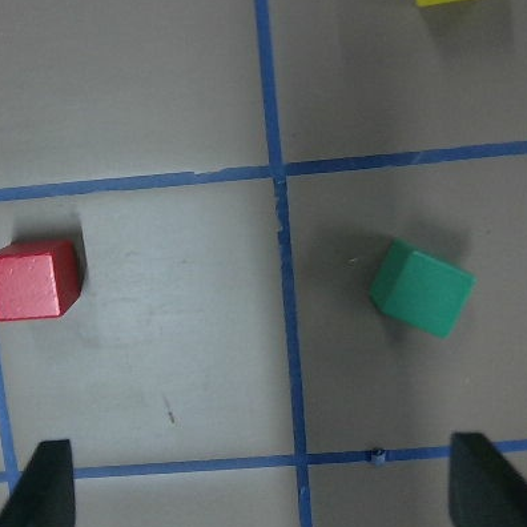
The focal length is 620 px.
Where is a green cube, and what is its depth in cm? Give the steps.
Pixel: (415, 289)
Endpoints: (380, 271), (460, 309)
Apparent size = sqrt((460 - 380)**2 + (309 - 271)**2) = 89 px
Actual size ~ 6.1 cm
Distance from the camera = focal length * actual size / apparent size = 620 * 6.1 / 89 = 42.5 cm
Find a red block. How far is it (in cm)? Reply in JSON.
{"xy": [35, 282], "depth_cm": 43.5}
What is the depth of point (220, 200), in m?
0.468
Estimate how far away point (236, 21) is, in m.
0.445
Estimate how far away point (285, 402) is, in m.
0.495
